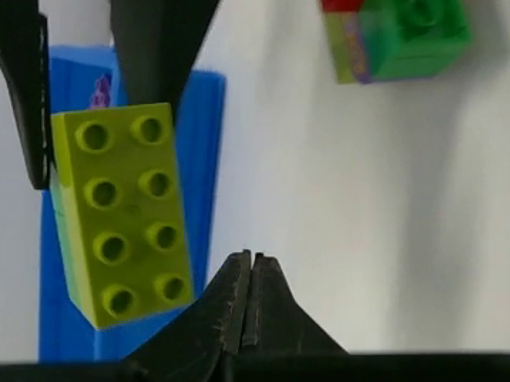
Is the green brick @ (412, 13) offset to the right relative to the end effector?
yes
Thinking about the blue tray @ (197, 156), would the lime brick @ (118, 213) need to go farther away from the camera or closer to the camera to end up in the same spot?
farther
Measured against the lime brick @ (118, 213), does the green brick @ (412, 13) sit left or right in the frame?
right
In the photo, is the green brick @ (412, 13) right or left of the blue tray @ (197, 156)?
right
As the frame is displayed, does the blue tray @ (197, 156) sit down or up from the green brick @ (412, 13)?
down
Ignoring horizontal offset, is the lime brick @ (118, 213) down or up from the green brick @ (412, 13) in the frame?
down
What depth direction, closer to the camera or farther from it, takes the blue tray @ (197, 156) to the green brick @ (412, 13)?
closer
